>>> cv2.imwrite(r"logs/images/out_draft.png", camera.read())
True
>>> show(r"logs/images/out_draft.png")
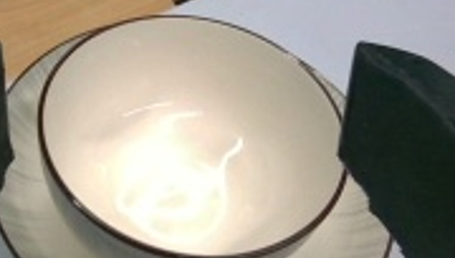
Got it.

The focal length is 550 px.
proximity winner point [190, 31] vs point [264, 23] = point [190, 31]
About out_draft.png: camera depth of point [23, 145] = 24.8 centimetres
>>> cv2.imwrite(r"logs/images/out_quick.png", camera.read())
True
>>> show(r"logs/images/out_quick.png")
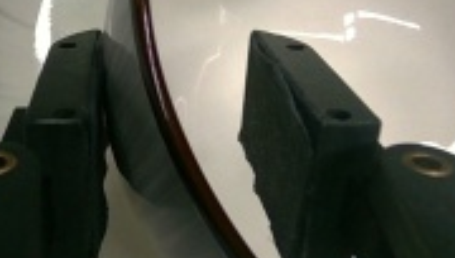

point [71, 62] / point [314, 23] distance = 9.8 centimetres
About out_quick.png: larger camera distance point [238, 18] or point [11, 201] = point [238, 18]
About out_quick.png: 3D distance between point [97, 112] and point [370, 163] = 3.9 centimetres
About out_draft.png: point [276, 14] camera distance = 38.6 centimetres
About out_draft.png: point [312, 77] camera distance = 23.5 centimetres
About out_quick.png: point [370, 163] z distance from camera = 7.7 centimetres
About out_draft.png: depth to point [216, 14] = 37.2 centimetres
